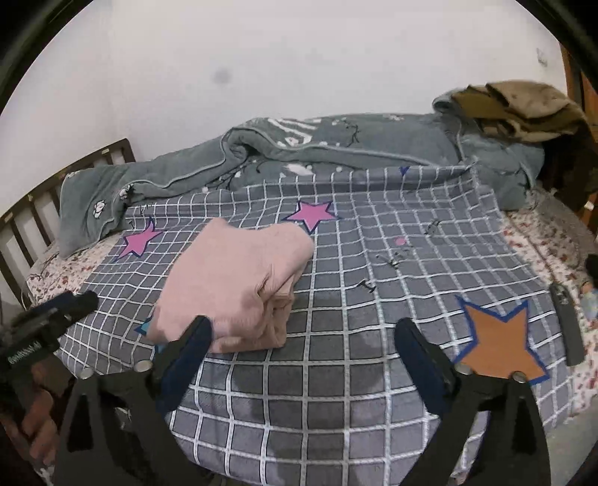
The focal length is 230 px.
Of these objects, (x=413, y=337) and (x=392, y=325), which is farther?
(x=392, y=325)

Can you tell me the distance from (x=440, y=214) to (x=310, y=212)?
0.948 ft

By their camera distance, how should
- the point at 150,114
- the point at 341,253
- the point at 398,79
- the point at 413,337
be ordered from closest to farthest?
the point at 413,337
the point at 341,253
the point at 398,79
the point at 150,114

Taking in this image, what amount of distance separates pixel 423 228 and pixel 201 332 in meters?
0.43

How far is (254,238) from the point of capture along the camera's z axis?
0.36m

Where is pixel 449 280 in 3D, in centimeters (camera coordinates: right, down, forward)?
(20.9, 3.6, 28.3)

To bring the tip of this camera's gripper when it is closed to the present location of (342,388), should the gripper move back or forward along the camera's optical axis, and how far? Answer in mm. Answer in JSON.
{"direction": "forward", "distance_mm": 73}

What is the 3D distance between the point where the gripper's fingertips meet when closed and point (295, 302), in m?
0.18

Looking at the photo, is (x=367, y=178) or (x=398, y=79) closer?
(x=367, y=178)

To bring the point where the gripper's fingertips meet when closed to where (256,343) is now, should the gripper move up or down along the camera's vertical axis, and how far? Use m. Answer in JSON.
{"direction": "down", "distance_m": 0.061}

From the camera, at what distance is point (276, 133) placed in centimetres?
61.8

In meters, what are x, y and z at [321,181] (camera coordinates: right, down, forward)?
(0.042, -0.174, 0.526)

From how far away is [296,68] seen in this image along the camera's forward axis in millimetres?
679

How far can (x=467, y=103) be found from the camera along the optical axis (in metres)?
0.37

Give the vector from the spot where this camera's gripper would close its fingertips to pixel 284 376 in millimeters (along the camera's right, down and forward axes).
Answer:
(-22, 91, 89)

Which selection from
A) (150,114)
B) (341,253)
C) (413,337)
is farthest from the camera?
(150,114)

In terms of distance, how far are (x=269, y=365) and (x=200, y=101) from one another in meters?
1.07

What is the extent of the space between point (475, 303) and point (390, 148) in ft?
1.42

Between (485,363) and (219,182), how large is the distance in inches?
27.16

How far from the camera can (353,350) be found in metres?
0.23

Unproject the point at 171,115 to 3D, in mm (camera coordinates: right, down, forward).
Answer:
(-642, -680, 831)

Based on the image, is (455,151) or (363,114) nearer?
(455,151)

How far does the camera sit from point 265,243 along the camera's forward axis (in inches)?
13.22

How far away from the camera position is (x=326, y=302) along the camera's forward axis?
296 mm

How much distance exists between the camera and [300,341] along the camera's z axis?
24.6cm

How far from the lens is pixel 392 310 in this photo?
0.26m

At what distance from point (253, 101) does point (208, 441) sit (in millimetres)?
1047
